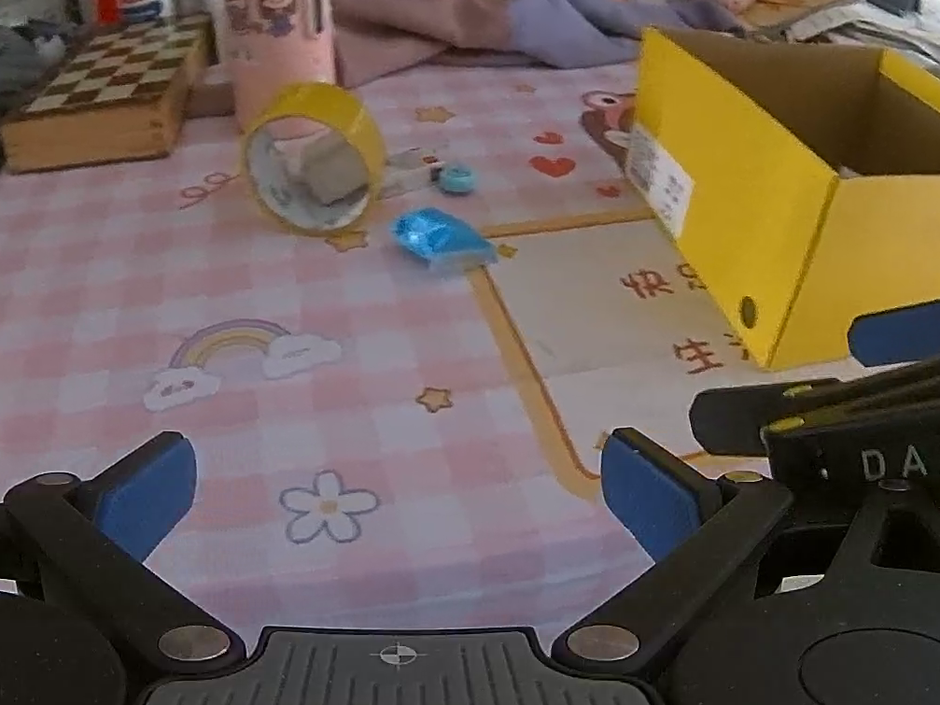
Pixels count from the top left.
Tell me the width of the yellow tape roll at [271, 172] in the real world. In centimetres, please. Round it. 9 cm.
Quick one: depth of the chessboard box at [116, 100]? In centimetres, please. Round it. 52 cm.
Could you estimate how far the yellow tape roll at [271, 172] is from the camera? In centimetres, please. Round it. 44 cm.
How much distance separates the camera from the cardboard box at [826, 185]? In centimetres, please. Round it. 27 cm.
